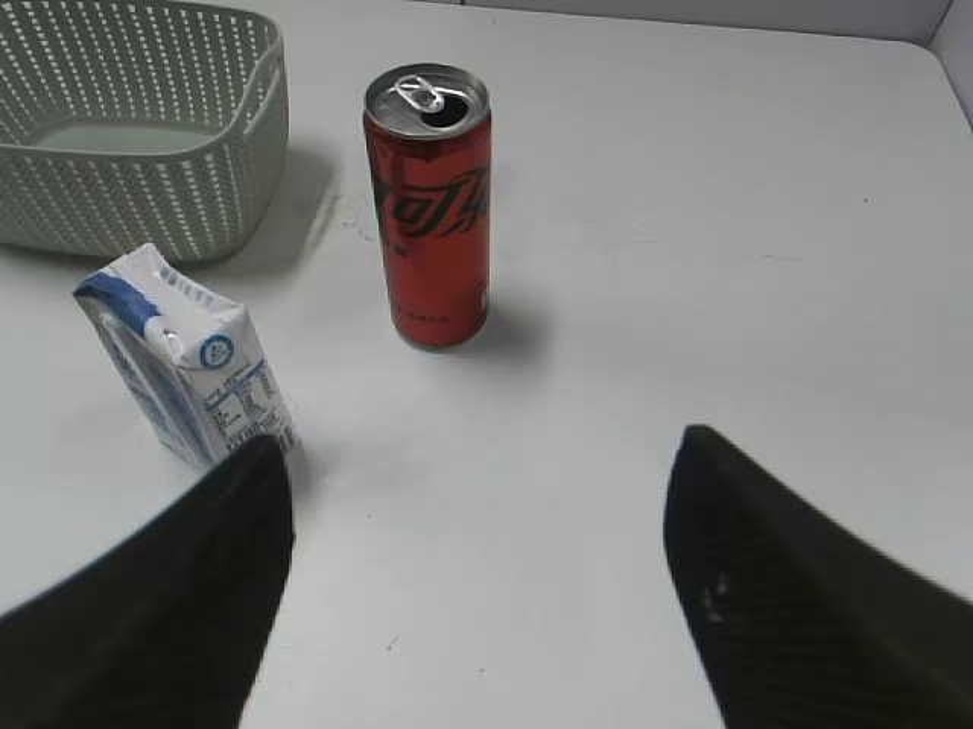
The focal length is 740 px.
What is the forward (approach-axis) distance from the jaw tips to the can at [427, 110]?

Roughly 216 mm

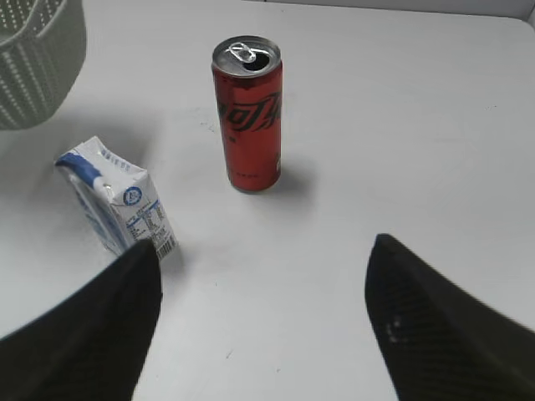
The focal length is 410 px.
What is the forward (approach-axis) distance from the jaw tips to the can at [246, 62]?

Roughly 215 mm

